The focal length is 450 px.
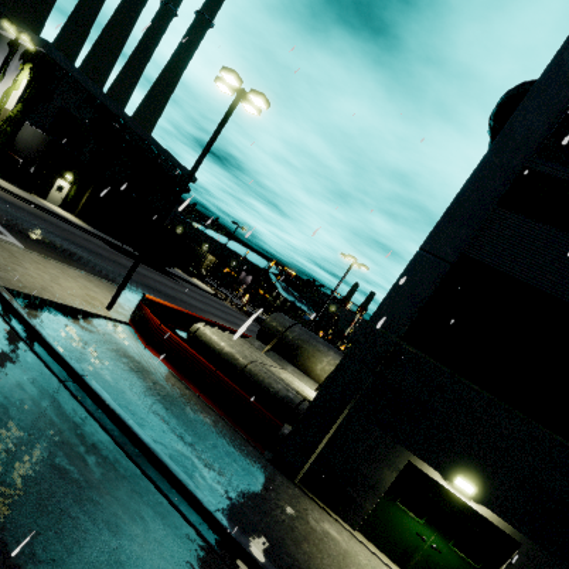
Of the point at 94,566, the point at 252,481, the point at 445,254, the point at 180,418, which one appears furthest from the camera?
the point at 445,254

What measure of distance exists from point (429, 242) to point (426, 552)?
829 cm

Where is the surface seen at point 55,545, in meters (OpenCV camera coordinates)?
(-3.02, 3.47, 5.33)

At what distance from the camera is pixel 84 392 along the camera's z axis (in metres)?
9.79

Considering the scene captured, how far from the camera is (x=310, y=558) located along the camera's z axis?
995 centimetres

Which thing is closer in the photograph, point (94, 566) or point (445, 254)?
point (94, 566)

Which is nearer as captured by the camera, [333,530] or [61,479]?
[61,479]

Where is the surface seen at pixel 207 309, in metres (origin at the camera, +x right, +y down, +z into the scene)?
(-7.35, 2.44, 41.75)

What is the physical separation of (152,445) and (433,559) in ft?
26.3

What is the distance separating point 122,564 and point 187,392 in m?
8.74

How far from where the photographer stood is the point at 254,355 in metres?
17.6

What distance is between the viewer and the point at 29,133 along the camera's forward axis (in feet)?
128

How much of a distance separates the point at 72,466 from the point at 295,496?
271 inches

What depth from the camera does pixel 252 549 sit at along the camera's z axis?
308 inches

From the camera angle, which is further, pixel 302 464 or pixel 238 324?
pixel 238 324

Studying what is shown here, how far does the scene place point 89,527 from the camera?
19.9ft

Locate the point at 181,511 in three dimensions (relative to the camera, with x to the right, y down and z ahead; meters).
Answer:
(-1.91, 4.25, 7.89)

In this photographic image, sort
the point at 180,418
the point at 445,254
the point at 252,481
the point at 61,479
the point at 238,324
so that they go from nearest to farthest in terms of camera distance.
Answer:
the point at 61,479, the point at 252,481, the point at 180,418, the point at 445,254, the point at 238,324

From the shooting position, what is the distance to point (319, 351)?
21775 mm

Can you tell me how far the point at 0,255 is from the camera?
15.0 metres

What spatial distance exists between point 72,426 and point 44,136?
37653mm

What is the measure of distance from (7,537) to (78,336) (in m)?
9.58

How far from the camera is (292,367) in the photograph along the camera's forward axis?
70.4 feet
